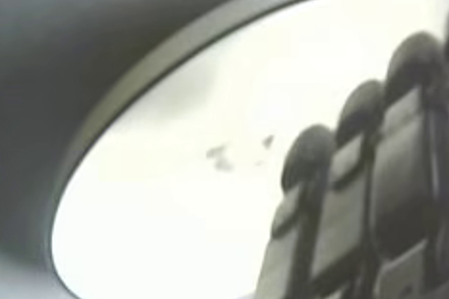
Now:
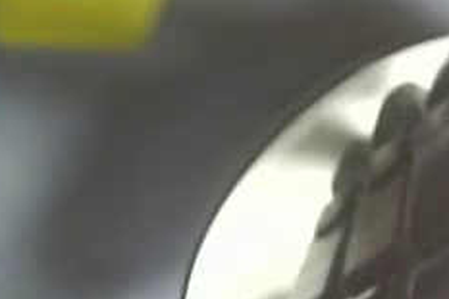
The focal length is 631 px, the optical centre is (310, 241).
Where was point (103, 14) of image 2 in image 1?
out of view
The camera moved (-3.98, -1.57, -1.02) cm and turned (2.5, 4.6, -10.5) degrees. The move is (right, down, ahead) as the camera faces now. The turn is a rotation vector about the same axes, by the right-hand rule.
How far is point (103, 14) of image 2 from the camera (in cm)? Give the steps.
In image 1: out of view, so can't triangulate
Estimated depth ≈ 11.7 cm
